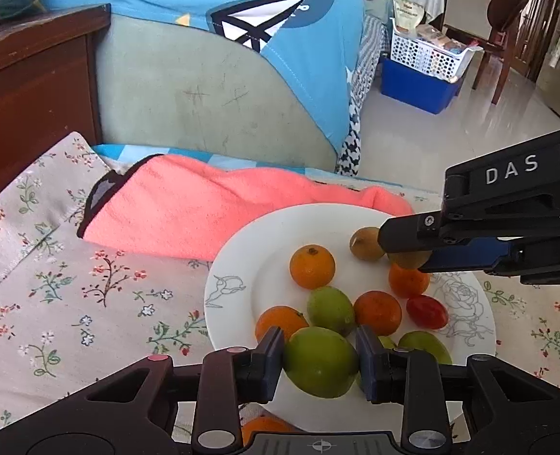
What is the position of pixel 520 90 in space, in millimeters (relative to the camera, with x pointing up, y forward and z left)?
(1374, 2736, -2259)

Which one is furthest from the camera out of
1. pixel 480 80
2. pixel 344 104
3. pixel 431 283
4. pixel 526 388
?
pixel 480 80

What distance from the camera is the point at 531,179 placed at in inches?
3.66

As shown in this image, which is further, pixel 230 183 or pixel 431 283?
pixel 230 183

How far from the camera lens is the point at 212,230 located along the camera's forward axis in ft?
0.896

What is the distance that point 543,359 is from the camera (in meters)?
0.212

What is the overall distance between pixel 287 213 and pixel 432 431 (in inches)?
9.71

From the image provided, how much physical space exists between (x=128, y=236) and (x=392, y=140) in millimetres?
1215

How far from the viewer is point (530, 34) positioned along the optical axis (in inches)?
133.88

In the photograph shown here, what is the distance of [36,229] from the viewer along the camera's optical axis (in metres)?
0.274

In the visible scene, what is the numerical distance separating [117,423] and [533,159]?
136mm

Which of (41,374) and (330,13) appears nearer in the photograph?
(41,374)

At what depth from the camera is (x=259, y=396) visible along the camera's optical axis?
0.098m

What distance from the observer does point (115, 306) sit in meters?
0.229

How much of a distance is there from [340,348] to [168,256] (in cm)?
18.3

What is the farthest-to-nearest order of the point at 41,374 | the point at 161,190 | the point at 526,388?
the point at 161,190, the point at 41,374, the point at 526,388

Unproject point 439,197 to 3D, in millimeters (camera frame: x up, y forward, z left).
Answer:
(35, 377, -178)

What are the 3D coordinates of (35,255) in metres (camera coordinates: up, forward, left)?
(-0.021, 0.263, 0.216)

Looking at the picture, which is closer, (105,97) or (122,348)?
(122,348)

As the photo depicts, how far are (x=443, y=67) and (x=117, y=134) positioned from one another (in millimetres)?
1497

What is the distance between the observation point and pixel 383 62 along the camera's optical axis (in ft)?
5.222

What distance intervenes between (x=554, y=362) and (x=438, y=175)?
100.2 centimetres

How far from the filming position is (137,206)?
0.276 metres
